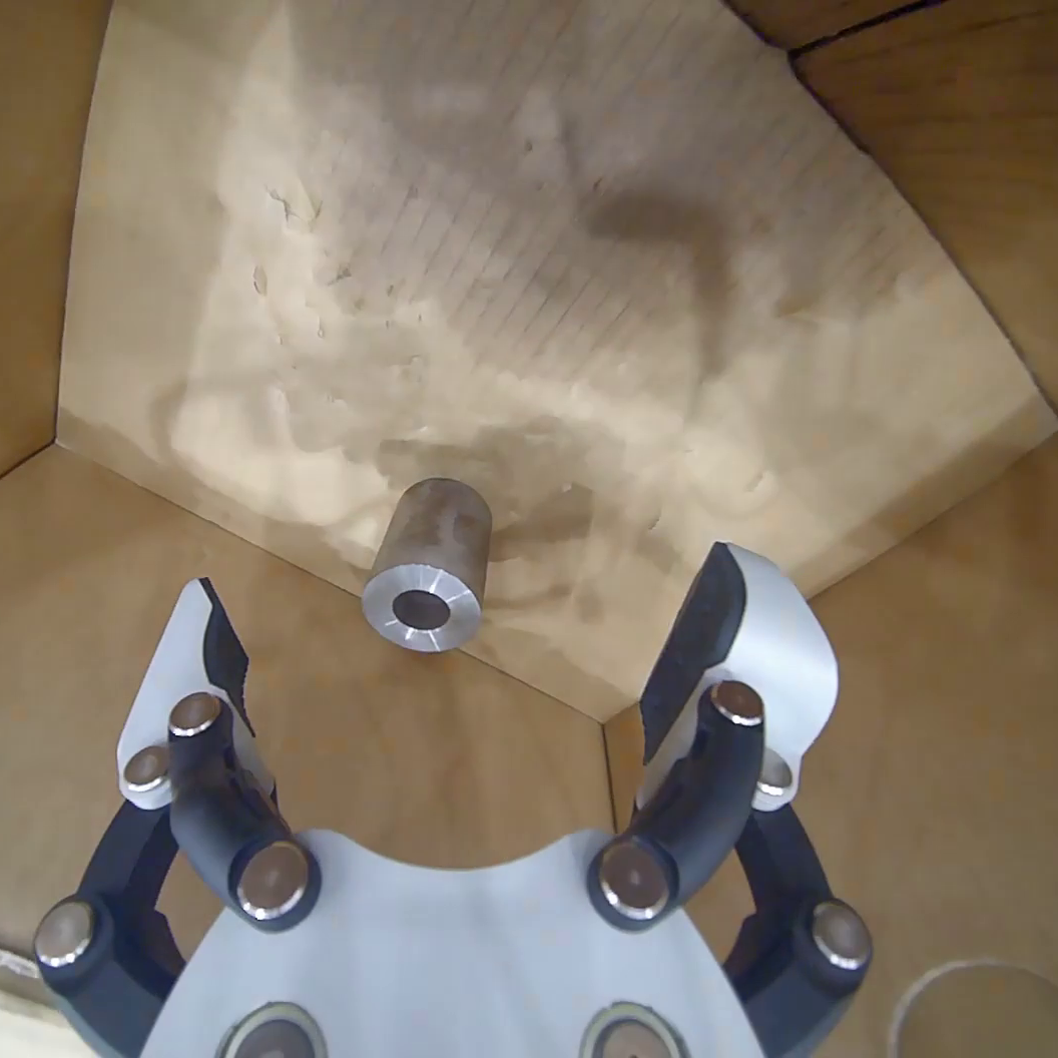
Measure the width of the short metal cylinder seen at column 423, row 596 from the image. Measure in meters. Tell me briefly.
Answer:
It measures about 0.035 m.
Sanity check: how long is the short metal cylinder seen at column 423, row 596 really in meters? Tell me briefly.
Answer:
It comes to about 0.061 m.
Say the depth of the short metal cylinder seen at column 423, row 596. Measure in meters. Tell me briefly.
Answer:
Its depth is about 0.152 m.
